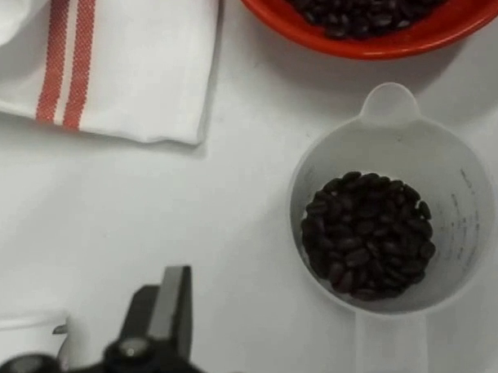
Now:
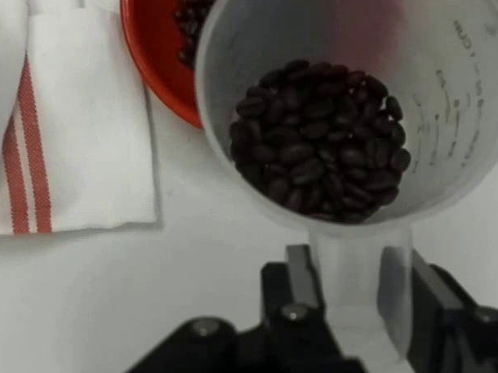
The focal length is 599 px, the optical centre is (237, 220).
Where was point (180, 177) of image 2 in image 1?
[236, 103]
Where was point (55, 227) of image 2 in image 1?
[84, 124]
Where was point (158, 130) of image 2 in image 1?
[224, 47]
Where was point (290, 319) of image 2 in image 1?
on the gripper
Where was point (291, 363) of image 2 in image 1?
on the gripper
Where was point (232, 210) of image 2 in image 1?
[287, 151]
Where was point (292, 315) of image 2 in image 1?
on the gripper
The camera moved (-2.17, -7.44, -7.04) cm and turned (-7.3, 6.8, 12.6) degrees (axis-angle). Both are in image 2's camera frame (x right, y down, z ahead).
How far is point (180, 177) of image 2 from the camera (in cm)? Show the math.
Same point in image 1: (236, 103)
Lens distortion: small
Corrected for the turn = (236, 103) rotated by (7.3, -6.8, -12.6) degrees = (128, 31)
Shift in y = 31 - 177 = -146 px
Pixels from centre = 31 - 220 = -189 px
Depth = (focal length · move down - pixels from centre · move ahead) / shift = (599 · (-7.44) - (-189) · (-7.04)) / (-146) = (-4456.56 - 1330.56) / (-146) = -5787.12 / (-146) = 39.6 cm
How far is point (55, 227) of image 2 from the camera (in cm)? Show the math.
Same point in image 1: (84, 124)
Lens distortion: small
Corrected for the turn = (84, 124) rotated by (7.3, -6.8, -12.6) degrees = (-27, 85)
Shift in y = 85 - 227 = -142 px
Pixels from centre = 85 - 220 = -135 px
Depth = (focal length · move down - pixels from centre · move ahead) / shift = (599 · (-7.44) - (-135) · (-7.04)) / (-142) = (-4456.56 - 950.4) / (-142) = -5406.96 / (-142) = 38.1 cm
